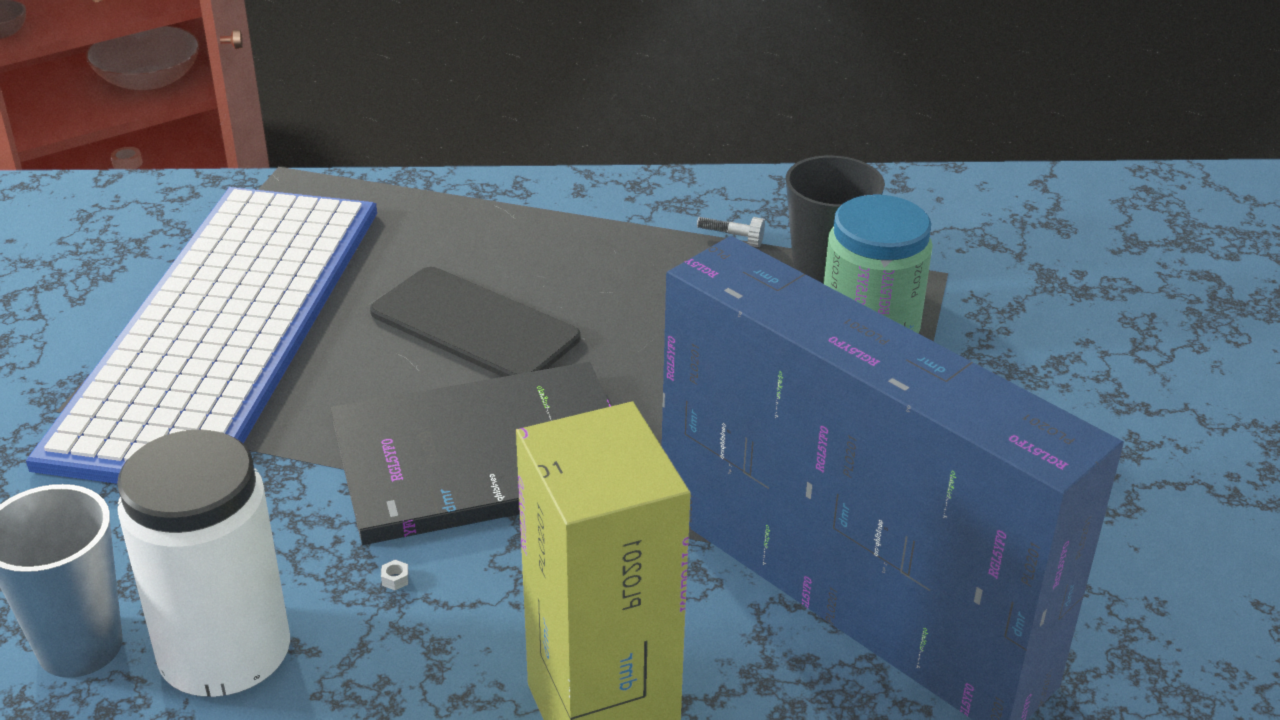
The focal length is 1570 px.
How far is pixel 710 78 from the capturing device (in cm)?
293.9

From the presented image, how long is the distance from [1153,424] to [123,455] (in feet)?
2.339

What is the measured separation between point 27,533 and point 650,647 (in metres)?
0.373

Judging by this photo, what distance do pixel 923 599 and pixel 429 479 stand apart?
0.340 meters

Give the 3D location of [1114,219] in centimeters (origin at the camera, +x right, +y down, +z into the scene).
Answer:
(40.2, -11.9, 132.8)

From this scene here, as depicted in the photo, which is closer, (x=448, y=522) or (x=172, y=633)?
(x=172, y=633)

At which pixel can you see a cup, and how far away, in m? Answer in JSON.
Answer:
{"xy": [65, 591], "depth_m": 0.865}

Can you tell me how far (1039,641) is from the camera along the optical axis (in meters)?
0.848

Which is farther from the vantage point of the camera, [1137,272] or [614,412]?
[1137,272]

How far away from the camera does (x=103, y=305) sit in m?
1.211

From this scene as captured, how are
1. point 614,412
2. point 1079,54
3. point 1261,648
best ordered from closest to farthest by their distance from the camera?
point 614,412, point 1261,648, point 1079,54

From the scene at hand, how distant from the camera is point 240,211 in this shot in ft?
4.244

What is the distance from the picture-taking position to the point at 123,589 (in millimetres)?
971

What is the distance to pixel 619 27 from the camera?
3.108 metres

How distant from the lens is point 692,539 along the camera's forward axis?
101.2 cm

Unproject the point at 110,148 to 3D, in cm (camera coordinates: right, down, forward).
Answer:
(-90.3, -36.1, 267.1)

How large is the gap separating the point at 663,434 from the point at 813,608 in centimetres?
14.3

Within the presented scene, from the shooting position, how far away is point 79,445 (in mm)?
1052
